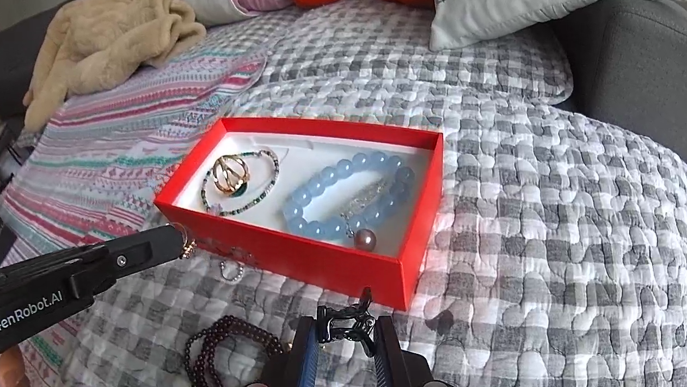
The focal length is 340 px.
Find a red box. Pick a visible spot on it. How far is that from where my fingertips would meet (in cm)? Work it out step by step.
Where the fingertips would meet: pixel (350, 334), depth ≈ 12.9 cm
Red box: pixel (337, 268), depth ≈ 17.5 cm
Ahead = object depth - fingertip depth = 17.5 - 12.9 = 4.6 cm
Right of the fingertips ≈ -0.6 cm
Down from the fingertips ≈ -2.3 cm
Distance = √(ahead² + right² + down²) = √(4.6² + (-0.6)² + (-2.3)²) = 5.2 cm
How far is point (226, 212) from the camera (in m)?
0.215
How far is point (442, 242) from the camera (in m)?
0.214
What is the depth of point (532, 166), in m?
0.232
